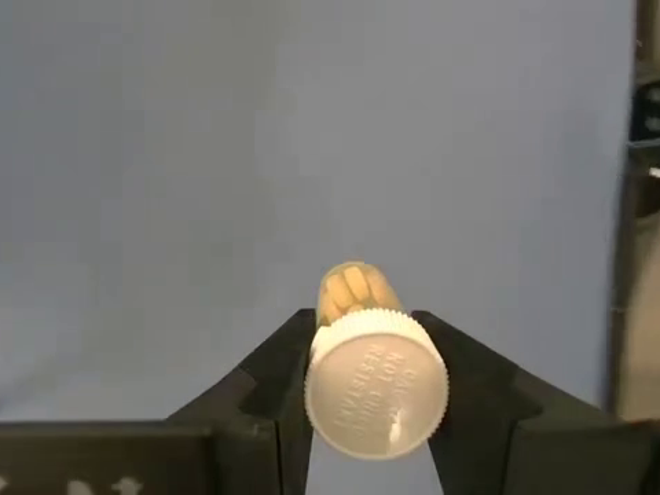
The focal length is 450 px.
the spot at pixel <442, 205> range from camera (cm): 31.1
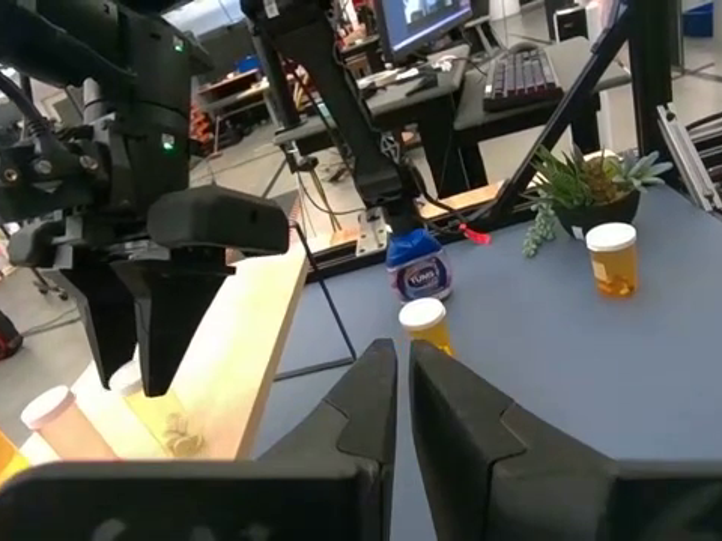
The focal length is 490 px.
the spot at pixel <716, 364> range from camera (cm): 38.9
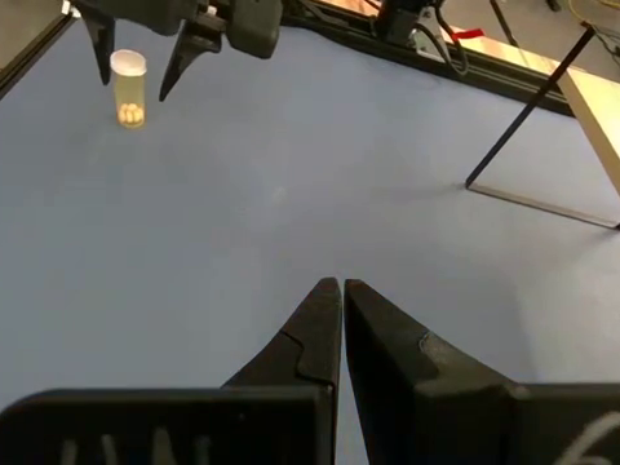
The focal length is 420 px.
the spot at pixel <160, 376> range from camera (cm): 25.5
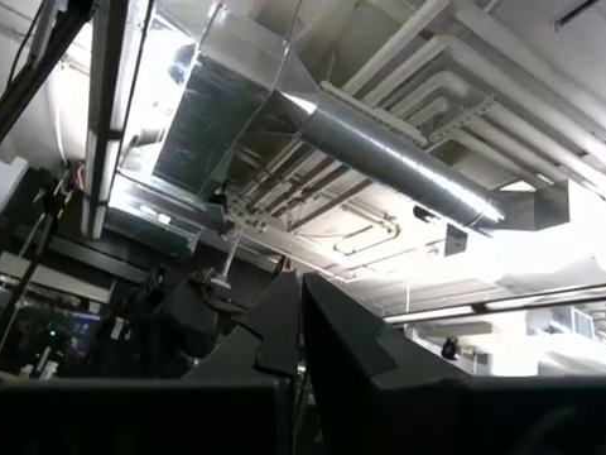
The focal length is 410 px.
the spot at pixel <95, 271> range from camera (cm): 397.6
